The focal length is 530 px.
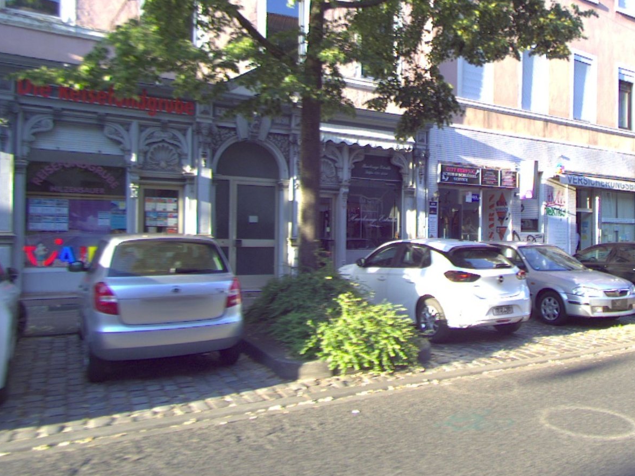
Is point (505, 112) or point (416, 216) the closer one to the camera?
point (416, 216)

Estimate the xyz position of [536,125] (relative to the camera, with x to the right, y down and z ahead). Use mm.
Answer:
(7050, -3465, 16278)

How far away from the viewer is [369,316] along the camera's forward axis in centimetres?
650

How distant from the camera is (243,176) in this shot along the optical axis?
41.8ft

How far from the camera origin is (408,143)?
14.1 metres

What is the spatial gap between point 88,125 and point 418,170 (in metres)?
7.97

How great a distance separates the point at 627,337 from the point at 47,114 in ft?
36.2

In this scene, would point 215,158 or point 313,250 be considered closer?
point 313,250

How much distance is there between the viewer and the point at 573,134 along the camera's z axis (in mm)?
17048

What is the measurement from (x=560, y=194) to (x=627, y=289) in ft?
29.4

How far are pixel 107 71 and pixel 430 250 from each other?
474cm

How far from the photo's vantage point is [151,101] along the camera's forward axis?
11.5 meters

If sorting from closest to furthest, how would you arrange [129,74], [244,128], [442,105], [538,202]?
[129,74], [442,105], [244,128], [538,202]

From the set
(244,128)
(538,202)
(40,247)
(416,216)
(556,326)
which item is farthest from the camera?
(538,202)

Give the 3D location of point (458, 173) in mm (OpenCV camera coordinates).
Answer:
(4064, -1792, 14839)

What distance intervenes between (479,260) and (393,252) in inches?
60.9

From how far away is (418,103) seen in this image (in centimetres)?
891

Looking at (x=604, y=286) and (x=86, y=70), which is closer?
(x=86, y=70)

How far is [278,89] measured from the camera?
6.65m

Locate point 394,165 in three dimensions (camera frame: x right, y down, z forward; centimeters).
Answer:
(215, -191, 1439)

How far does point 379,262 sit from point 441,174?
666cm

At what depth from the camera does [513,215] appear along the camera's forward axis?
1593 cm

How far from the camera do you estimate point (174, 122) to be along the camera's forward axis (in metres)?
11.9
